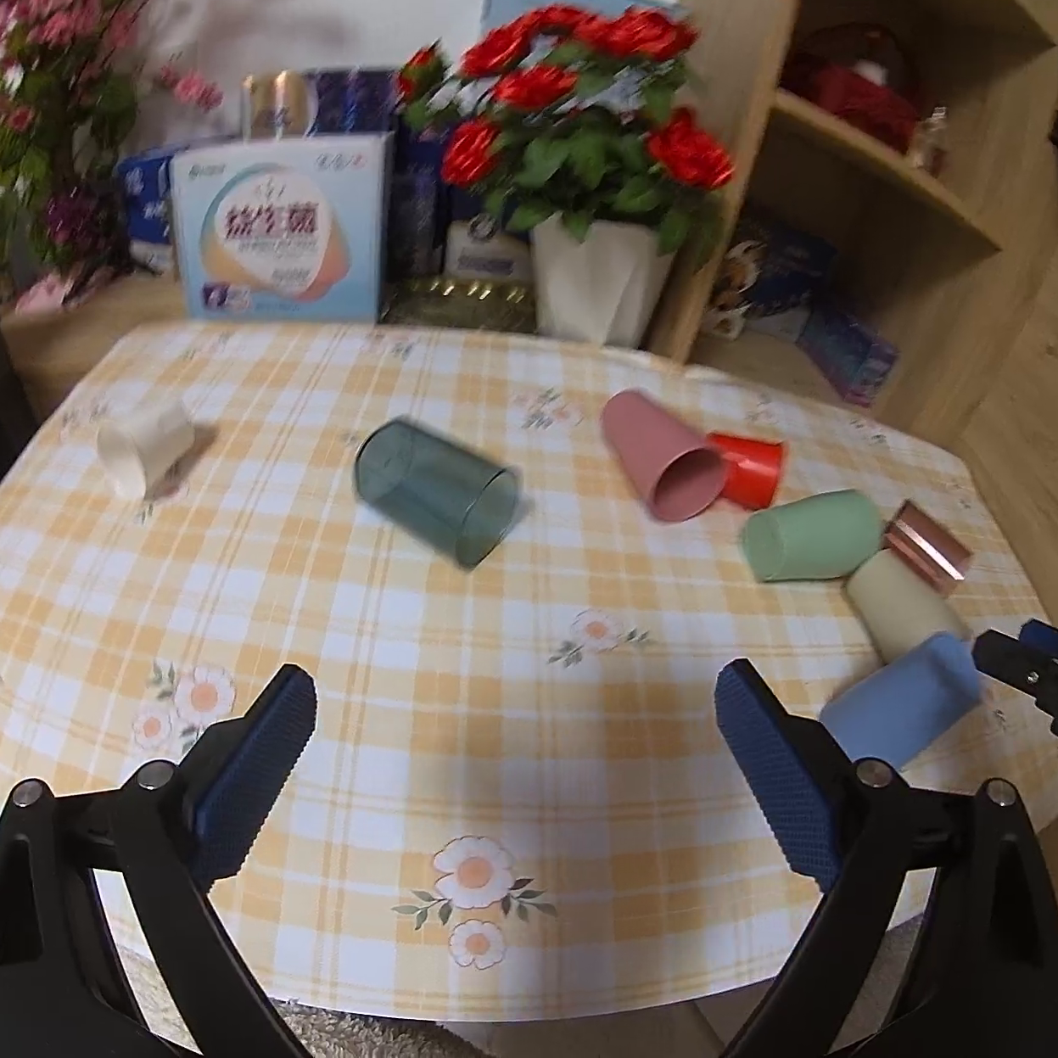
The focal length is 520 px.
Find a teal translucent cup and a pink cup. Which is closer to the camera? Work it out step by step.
Teal translucent cup: pixel (456, 501), depth ≈ 30.0 cm
Pink cup: pixel (654, 470), depth ≈ 36.6 cm
Comparison: 30.0 < 36.6
Answer: teal translucent cup
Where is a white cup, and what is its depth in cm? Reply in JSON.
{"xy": [141, 447], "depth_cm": 30.5}
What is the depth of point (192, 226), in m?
0.49
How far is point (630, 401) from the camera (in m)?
0.42
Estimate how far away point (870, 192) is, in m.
0.64
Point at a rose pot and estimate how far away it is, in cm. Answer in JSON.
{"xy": [598, 289], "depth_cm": 51.5}
